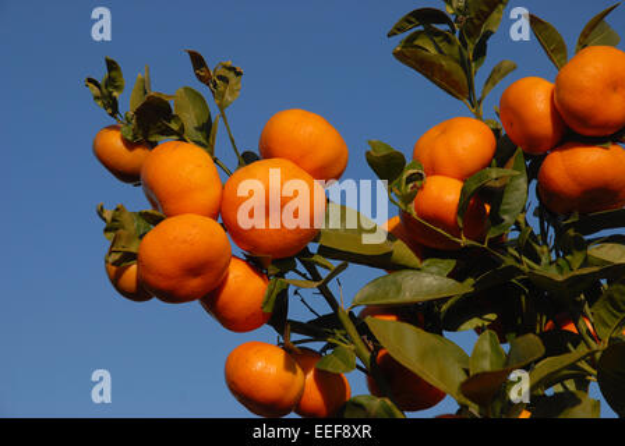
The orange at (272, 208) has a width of 6.4 centimeters.
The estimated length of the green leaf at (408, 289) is 7.3 centimeters.
